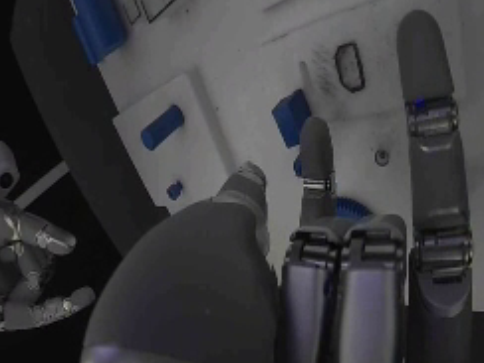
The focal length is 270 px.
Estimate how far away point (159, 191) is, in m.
0.310
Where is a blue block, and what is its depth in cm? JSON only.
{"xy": [98, 22], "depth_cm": 19.6}
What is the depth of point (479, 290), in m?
0.177
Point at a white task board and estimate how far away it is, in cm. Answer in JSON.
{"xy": [197, 155], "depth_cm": 24.3}
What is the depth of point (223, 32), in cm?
18.0
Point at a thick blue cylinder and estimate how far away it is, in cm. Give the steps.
Position in the image: (171, 120)
Opposite edges: (143, 143), (181, 111)
Span in pixels = √((181 - 143)² + (143 - 111)²) = 50 px
Actual span ≈ 4.0 cm
Depth = focal length × actual span / span in pixels = 270 × 4.0 / 50 = 21.6 cm
